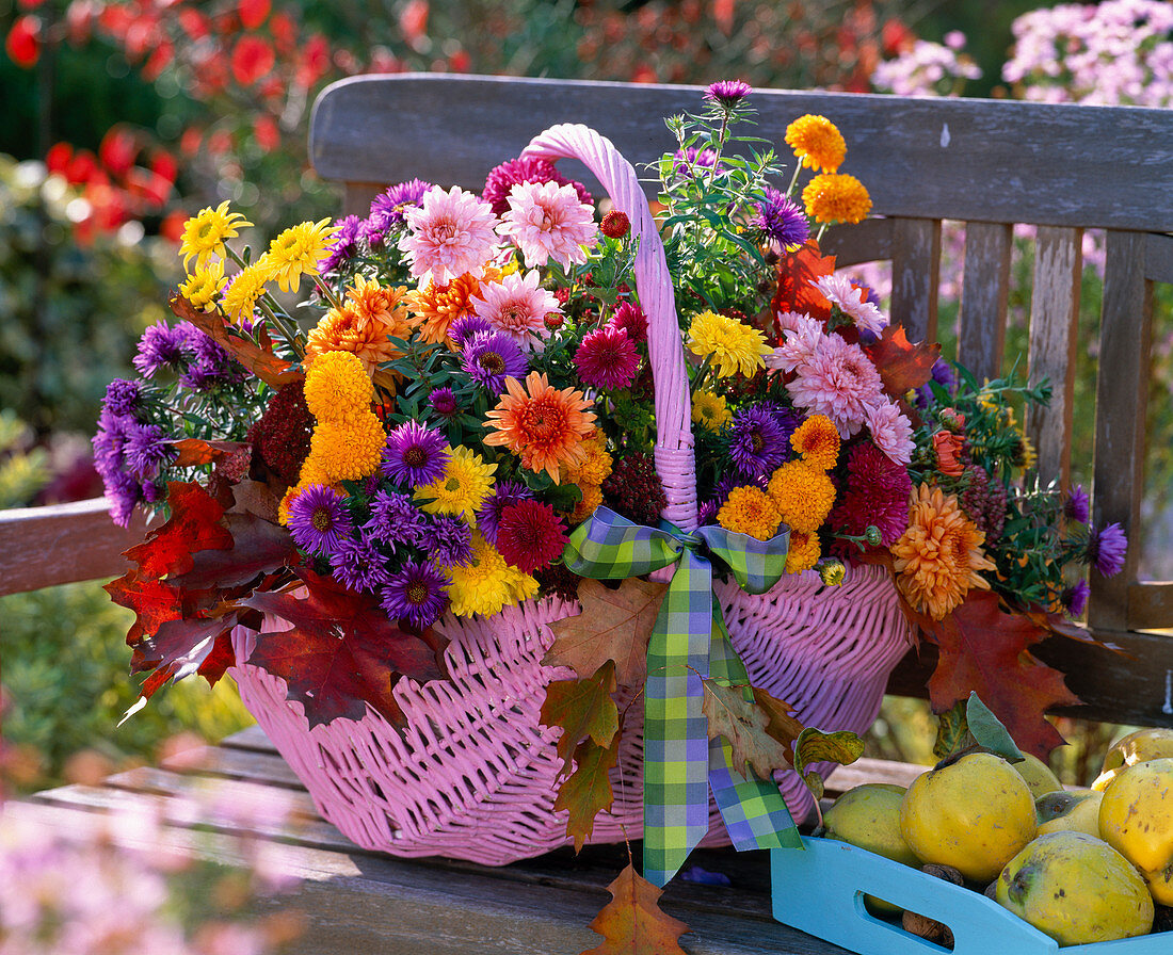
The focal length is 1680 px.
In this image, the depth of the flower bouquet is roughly 991 mm.
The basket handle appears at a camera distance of 966 mm.
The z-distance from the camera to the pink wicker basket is 984 mm.
